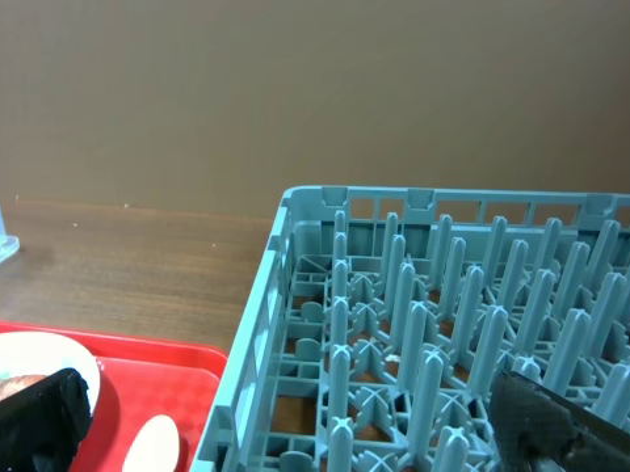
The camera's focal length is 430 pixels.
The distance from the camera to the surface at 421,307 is 289 mm.
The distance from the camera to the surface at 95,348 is 367 mm.
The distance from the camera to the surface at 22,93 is 624 mm.
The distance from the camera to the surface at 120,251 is 553 mm.
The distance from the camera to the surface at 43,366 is 331 mm.
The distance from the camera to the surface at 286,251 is 414 mm.
